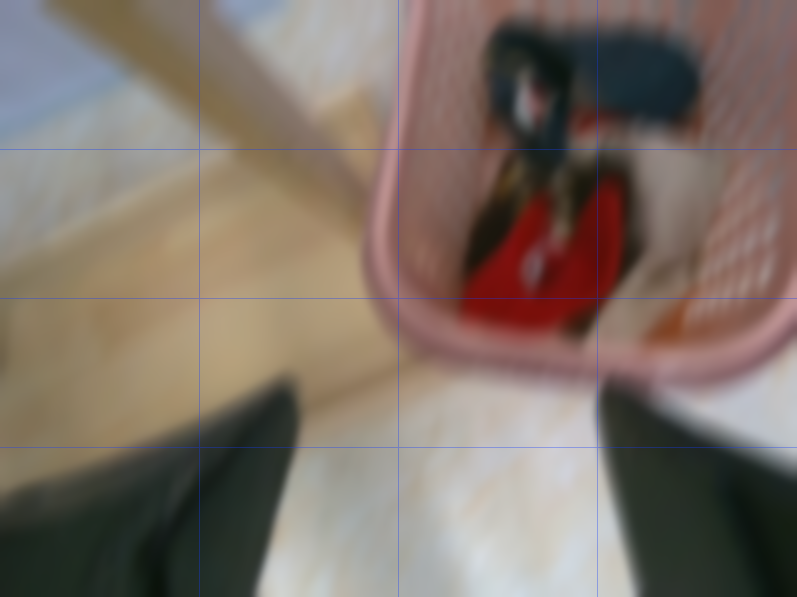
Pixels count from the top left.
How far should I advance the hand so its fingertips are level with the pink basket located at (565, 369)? 5.4 cm in the pointing direction.
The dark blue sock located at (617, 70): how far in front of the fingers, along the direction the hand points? Approx. 27.7 cm.
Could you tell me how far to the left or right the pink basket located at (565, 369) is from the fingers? Around 4.6 cm to the right.
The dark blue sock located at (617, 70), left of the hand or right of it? For the dark blue sock located at (617, 70), it's right.
